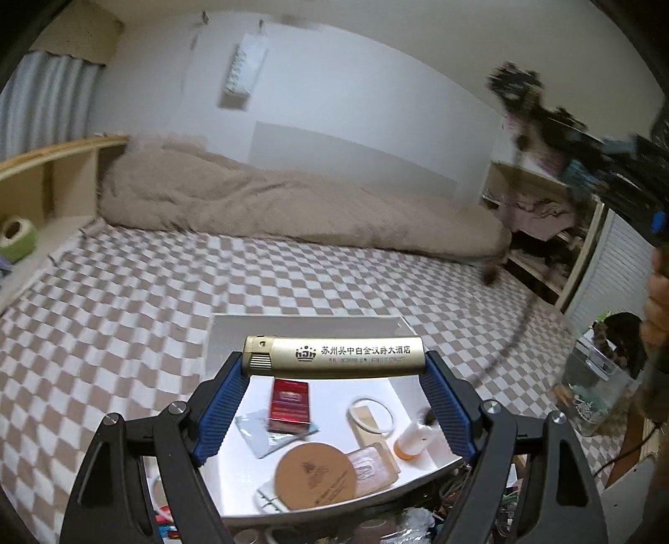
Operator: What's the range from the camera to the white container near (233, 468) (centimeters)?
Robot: 24.3
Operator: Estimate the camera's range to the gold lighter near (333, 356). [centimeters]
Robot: 10.4
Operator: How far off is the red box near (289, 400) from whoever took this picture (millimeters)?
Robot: 333
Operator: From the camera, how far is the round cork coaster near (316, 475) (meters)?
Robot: 0.234
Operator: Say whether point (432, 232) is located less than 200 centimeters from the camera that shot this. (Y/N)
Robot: Y.
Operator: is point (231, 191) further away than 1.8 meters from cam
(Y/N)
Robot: N.
